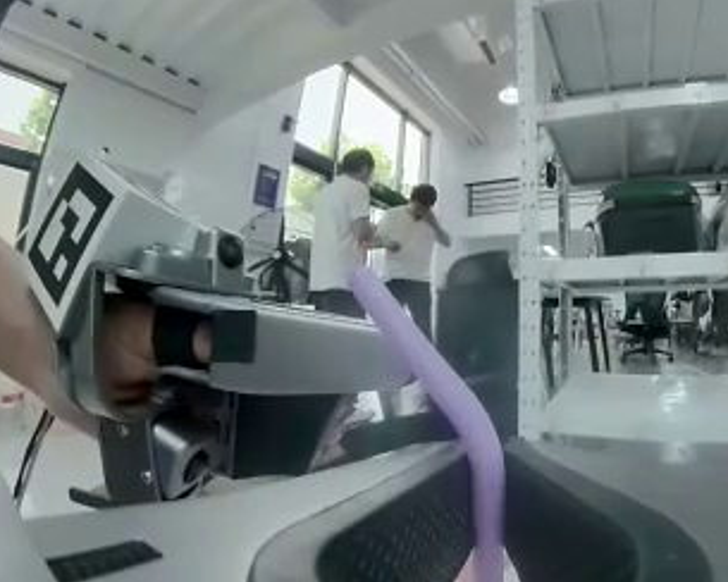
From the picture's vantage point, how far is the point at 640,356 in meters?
3.358

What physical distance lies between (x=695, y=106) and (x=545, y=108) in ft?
1.289

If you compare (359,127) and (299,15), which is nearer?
(299,15)

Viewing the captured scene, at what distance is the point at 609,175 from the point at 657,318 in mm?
3441

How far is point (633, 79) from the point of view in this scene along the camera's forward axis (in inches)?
40.33

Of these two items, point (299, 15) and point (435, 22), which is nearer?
point (435, 22)

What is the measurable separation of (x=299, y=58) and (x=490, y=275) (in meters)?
2.187

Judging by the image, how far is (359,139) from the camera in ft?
17.004

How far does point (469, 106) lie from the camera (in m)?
5.617

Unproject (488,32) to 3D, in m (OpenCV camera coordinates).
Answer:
(1.451, -3.592, 4.058)

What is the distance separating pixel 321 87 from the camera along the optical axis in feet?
15.150

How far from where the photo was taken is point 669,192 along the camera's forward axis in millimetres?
687

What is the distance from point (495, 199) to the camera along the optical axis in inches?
236.50

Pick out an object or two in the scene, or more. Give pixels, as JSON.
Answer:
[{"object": "purple straw", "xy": [485, 540]}]

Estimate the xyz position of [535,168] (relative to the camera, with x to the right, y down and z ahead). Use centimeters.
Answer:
(41.4, -31.2, 79.6)

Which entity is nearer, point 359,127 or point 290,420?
point 290,420

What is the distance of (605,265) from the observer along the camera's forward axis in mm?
680

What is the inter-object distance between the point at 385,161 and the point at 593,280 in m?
5.323
